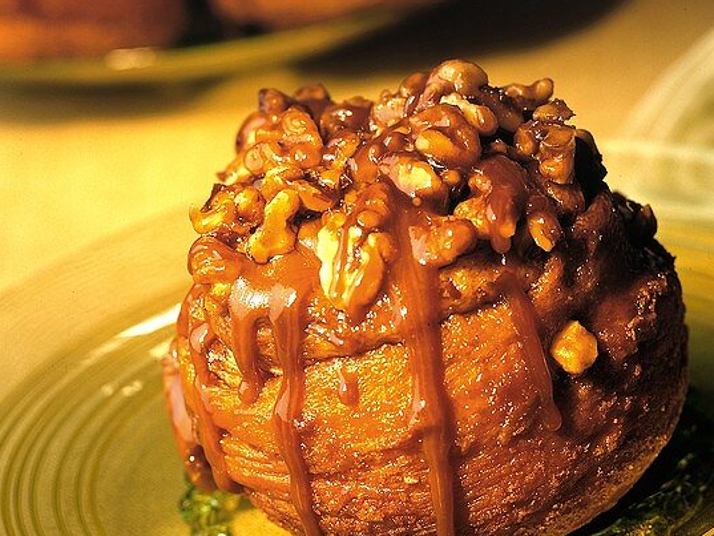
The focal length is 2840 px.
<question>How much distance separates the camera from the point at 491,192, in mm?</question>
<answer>~525 millimetres.</answer>
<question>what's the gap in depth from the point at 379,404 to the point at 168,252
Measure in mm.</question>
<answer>~95 millimetres.</answer>
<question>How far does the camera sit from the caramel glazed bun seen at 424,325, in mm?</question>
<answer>~521 millimetres.</answer>
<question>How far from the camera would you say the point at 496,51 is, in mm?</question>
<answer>~805 millimetres.</answer>
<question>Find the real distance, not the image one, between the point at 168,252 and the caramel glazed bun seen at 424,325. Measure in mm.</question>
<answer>~115 millimetres.</answer>
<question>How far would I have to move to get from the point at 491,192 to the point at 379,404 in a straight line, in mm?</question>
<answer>~44 millimetres.</answer>
